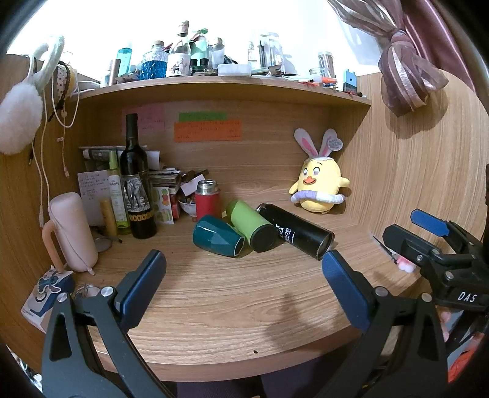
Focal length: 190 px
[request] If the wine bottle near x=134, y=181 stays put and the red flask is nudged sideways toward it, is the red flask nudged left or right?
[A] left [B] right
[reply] [A]
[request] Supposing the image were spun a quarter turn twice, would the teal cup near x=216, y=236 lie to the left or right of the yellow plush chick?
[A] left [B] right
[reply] [B]
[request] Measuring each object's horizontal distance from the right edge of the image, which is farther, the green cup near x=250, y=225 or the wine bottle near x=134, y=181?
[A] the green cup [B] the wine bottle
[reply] [B]
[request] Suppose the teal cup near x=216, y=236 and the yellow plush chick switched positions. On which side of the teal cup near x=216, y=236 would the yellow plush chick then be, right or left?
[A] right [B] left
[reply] [B]
